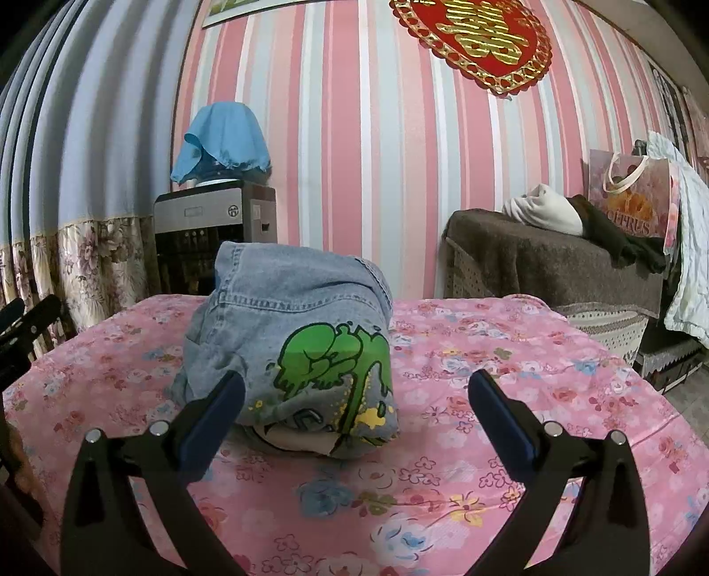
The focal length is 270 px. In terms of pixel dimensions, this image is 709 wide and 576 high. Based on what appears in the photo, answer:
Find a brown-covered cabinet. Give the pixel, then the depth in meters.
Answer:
[554,266], 0.506 meters

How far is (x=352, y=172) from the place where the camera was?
3.083 ft

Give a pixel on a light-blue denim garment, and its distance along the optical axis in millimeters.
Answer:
(293, 328), 252 millimeters

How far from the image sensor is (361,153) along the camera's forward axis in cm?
91.7

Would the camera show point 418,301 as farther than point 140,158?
No

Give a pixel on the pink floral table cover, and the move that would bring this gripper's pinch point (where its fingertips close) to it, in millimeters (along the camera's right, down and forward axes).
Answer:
(510, 363), offset (198, 57, 171)

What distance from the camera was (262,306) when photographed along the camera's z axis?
0.860 feet

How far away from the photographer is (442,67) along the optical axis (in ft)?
2.562

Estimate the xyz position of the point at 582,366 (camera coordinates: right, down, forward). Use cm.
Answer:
(31.2, 10.3, 26.5)

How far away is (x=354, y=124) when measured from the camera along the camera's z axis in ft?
2.897

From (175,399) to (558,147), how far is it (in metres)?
1.457

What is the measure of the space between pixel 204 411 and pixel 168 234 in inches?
33.77

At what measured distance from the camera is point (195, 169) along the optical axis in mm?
761

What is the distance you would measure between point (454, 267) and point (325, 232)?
494 mm

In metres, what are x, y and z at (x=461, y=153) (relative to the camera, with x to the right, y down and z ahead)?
(0.406, -0.527, 0.891)

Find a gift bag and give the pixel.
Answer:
[629,195]

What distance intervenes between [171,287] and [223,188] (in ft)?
1.296

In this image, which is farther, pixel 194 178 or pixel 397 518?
pixel 194 178

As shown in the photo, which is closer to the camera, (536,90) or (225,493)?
(225,493)

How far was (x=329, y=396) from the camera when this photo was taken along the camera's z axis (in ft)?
0.552

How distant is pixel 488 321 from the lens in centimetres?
43.9
